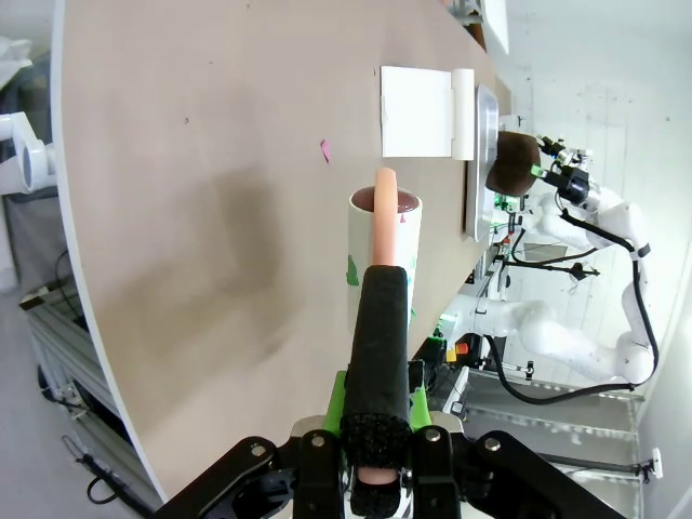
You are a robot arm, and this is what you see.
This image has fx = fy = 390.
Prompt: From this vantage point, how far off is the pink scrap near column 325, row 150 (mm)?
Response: ~327 millimetres

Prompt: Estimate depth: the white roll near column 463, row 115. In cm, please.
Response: ~41.0 centimetres

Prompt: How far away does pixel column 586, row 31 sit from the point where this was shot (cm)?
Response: ~272.1 centimetres

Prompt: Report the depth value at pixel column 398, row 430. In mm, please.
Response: ~110 millimetres

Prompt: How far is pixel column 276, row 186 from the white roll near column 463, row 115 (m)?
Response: ~0.253 metres

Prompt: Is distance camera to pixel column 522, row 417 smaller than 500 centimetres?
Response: yes

